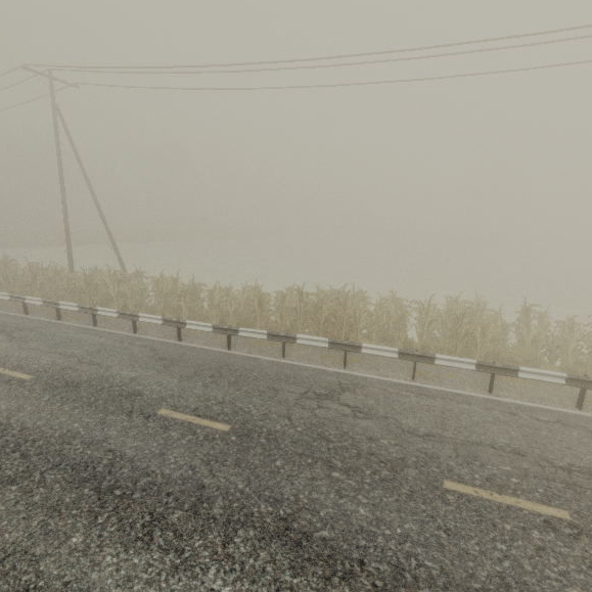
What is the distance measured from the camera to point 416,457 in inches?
240

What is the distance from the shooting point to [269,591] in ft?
13.1

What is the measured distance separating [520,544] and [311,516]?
2906 millimetres

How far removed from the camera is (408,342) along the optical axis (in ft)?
39.7

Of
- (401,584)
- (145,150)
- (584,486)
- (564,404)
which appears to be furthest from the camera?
(145,150)

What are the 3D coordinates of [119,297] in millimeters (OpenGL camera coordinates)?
(-7660, -46, -14349)

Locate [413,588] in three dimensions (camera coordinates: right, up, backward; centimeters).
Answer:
(143, -355, -401)

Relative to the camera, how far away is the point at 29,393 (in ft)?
26.2

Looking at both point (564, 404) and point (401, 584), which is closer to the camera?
point (401, 584)

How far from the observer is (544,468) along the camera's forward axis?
19.3ft

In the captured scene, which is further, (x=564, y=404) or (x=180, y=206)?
(x=180, y=206)

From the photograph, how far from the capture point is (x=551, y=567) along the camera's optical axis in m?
4.22

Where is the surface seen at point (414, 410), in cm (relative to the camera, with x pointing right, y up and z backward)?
(278, -267, -763)

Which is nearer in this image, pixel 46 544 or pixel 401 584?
pixel 401 584

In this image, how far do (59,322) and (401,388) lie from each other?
42.9 feet

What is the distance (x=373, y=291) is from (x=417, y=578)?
2008 cm

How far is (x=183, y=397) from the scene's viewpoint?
7933mm

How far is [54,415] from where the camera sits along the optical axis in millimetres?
7160

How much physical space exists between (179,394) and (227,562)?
437cm

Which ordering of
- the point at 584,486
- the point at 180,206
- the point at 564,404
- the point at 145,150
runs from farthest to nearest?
the point at 180,206 > the point at 145,150 > the point at 564,404 > the point at 584,486

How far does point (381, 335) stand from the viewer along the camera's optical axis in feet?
39.8

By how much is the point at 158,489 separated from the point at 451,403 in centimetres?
660
